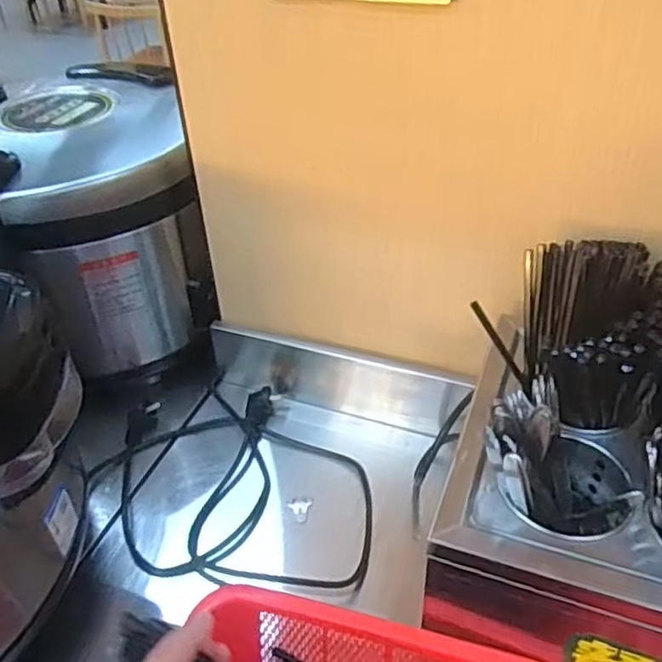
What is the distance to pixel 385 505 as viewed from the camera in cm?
76.3

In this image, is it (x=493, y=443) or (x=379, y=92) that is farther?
(x=379, y=92)

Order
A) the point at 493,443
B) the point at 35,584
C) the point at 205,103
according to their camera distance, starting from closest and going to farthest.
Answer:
the point at 493,443
the point at 205,103
the point at 35,584

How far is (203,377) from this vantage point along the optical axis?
928 millimetres

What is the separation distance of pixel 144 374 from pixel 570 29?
693mm

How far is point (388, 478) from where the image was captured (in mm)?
787

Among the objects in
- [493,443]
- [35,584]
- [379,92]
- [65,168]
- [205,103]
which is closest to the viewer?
[493,443]

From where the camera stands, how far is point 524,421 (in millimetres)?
501

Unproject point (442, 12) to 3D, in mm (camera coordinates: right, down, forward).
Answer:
(93, -266, 551)

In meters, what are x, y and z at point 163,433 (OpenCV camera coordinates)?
(-0.221, 0.136, 0.875)

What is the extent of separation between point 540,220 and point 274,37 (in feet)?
1.011

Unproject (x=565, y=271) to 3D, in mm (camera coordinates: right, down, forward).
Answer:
(211, -53, 595)

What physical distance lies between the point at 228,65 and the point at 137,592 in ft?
1.853

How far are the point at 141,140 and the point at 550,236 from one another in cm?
118.9

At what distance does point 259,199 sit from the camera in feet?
2.466

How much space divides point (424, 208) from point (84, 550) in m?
0.531

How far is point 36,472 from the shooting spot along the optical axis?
21.41 inches

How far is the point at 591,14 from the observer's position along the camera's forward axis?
0.522 meters

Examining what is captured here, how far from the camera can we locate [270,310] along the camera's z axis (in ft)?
2.808

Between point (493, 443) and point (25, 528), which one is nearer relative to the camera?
point (493, 443)

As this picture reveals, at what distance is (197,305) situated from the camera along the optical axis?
90.1 centimetres

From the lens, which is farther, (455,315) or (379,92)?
(455,315)

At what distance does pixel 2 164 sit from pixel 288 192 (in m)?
0.307
